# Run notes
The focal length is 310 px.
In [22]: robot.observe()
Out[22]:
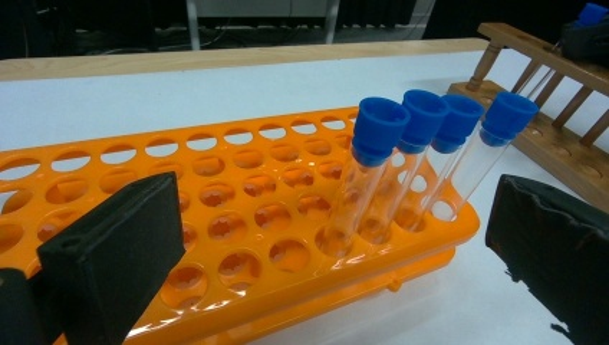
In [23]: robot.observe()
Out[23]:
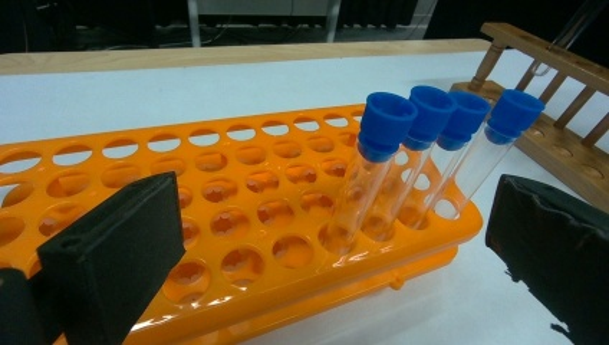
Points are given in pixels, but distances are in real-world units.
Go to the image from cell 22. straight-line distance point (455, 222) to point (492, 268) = 7.0 centimeters
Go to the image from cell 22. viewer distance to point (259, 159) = 18.6 centimeters
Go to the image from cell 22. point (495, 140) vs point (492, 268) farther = point (492, 268)
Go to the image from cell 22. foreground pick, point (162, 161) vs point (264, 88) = point (162, 161)
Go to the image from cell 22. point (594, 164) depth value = 28.6 centimeters
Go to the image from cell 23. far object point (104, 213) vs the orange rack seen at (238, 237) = the orange rack seen at (238, 237)
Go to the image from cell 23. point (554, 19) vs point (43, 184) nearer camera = point (43, 184)
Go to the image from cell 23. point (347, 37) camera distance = 220.1 centimeters
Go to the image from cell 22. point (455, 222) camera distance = 16.6 centimeters
